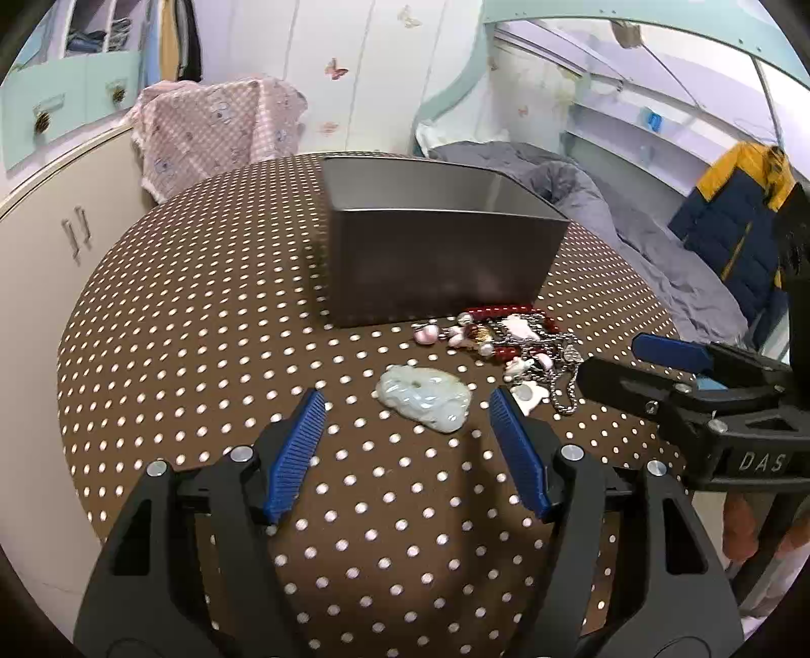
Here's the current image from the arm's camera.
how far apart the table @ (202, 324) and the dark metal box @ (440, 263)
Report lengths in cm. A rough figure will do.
14 centimetres.

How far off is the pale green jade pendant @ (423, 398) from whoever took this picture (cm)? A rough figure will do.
13 centimetres.

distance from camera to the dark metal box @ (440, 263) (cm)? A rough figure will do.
16 centimetres.

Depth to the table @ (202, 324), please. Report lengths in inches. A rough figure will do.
6 inches.

